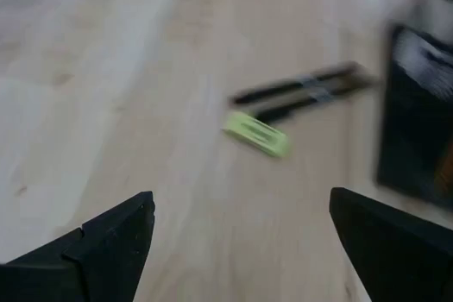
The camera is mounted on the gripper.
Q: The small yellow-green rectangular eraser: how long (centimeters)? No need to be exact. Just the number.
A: 5
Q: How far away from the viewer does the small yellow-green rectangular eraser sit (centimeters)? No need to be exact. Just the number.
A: 22
